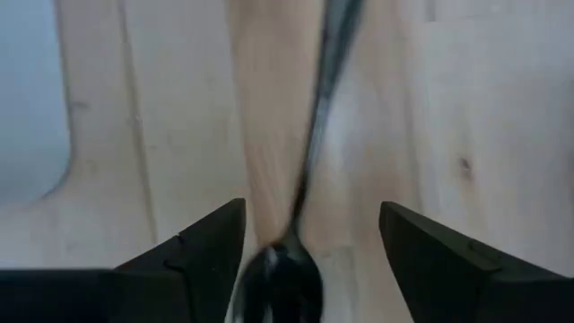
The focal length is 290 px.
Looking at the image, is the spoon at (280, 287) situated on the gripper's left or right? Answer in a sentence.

Relative to the gripper, the spoon at (280, 287) is on the left.

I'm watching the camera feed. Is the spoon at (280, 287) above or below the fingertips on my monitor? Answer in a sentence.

In the photo, the spoon at (280, 287) is below the fingertips.

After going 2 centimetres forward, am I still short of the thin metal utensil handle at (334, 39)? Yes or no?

yes

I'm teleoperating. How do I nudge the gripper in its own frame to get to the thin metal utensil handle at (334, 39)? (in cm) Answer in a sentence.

The TCP reaches the thin metal utensil handle at (334, 39) after a tool-frame translation of 1.1 centimetres right, 6.2 centimetres up and 5.0 centimetres forward.

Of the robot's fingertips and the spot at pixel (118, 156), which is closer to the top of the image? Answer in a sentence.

The spot at pixel (118, 156) is nearer the top of the image than the robot's fingertips.

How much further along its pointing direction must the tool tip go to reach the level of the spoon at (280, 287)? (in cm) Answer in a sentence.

Looking down the gripper's axis, the fingertips are behind the spoon at (280, 287) by 0.5 centimetres.

